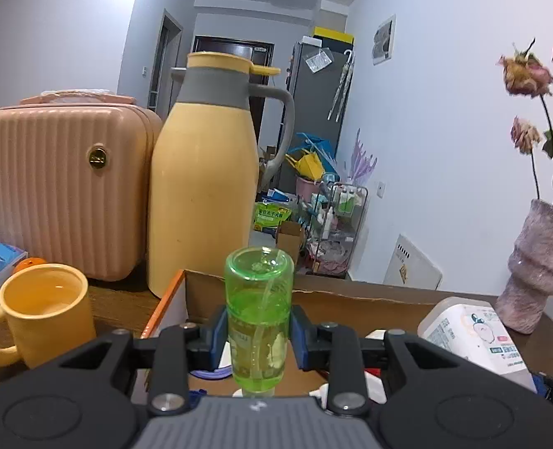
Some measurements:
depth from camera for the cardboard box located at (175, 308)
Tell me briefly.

Looks like 11.7 inches.

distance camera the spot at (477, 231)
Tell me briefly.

35.9 inches.

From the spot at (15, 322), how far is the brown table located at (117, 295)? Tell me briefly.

About 7.3 inches apart.

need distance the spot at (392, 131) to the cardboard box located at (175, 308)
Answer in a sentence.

I'd say 69.1 inches.

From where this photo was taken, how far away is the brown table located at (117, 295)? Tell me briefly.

About 14.5 inches.

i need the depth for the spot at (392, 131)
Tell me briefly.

Roughly 67.6 inches.

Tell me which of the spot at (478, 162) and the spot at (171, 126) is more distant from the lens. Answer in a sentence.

My answer is the spot at (478, 162).

